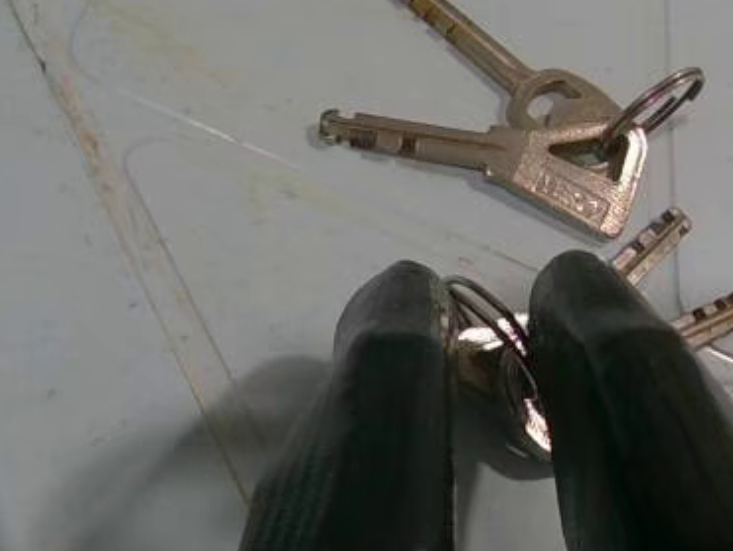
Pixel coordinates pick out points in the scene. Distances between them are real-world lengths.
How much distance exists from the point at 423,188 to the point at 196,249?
4.0 centimetres

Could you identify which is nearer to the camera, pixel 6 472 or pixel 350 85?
pixel 6 472

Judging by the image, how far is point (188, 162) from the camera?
130mm

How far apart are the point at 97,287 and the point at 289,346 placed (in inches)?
1.11

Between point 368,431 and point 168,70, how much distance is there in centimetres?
9.2

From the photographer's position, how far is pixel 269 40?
5.73 inches

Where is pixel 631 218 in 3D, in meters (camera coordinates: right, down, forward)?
(0.047, -0.010, 0.139)

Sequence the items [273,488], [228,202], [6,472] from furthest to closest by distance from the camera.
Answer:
[228,202] → [6,472] → [273,488]

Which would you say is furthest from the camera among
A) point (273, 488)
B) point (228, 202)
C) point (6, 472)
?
point (228, 202)

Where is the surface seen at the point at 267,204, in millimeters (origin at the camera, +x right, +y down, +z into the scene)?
(-15, -11, 129)

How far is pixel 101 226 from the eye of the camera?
0.122m

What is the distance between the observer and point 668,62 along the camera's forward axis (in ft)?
0.518

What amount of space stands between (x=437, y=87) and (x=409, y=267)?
51 millimetres

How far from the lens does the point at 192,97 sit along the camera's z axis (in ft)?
0.447

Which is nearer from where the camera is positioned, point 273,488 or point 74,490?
point 273,488

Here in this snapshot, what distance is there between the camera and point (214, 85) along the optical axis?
0.454ft

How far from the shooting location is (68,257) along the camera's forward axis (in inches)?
4.66

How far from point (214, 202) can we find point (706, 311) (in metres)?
0.082

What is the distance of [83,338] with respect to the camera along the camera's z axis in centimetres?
11.3

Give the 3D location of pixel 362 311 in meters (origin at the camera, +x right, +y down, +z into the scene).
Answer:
(0.000, 0.004, 0.094)

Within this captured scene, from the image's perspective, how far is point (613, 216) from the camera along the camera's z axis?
136mm
